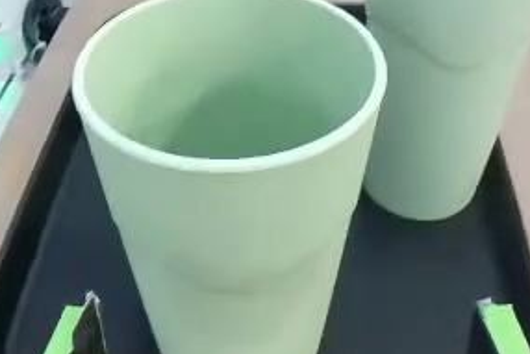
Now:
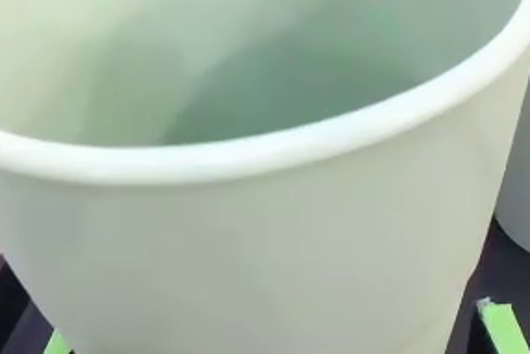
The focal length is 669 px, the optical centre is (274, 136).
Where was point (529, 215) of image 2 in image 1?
[387, 185]
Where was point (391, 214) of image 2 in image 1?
[322, 179]
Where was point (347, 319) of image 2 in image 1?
[303, 226]
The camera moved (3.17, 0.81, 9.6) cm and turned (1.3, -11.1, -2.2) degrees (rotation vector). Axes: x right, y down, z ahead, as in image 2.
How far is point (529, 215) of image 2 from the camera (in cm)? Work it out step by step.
In image 1: (387, 185)
Lens distortion: too large to triangulate
Estimated depth ~ 22.8 cm
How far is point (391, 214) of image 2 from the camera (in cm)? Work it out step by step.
In image 1: (322, 179)
Lens distortion: small
Without the rotation = (322, 179) rotated by (-1.3, 11.1, 2.2) degrees = (454, 200)
Shift in x = 454 - 391 = 63 px
Pixels from centre = 454 - 274 = 180 px
Depth = (focal length * move right - pixels from centre * move ahead) / shift = (669 * 3.17 - 180 * 9.6) / 63 = (2120.73 - 1728) / 63 = 392.73 / 63 = 6.2 cm
